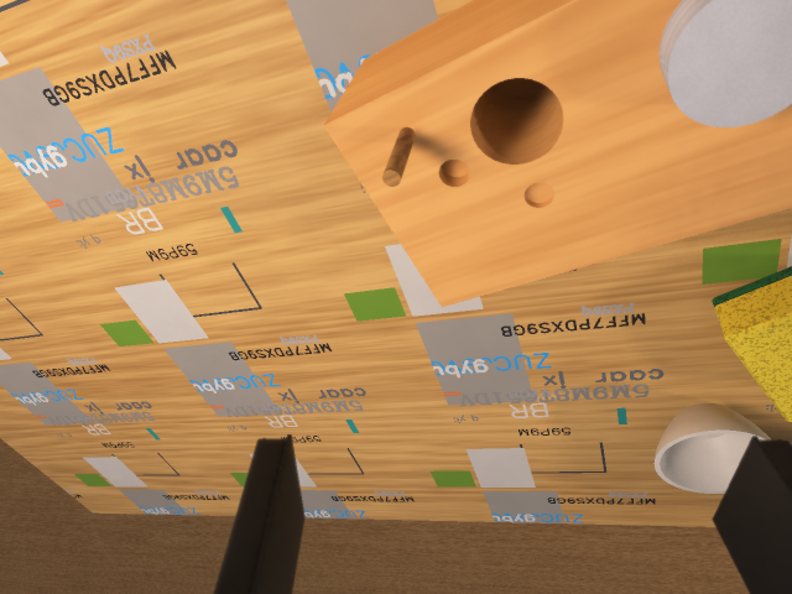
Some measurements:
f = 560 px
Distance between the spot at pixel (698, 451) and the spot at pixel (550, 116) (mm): 322
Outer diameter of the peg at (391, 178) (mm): 7
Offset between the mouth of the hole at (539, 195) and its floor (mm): 4
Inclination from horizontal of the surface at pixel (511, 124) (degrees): 90
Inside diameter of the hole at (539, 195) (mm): 13
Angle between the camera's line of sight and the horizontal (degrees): 46
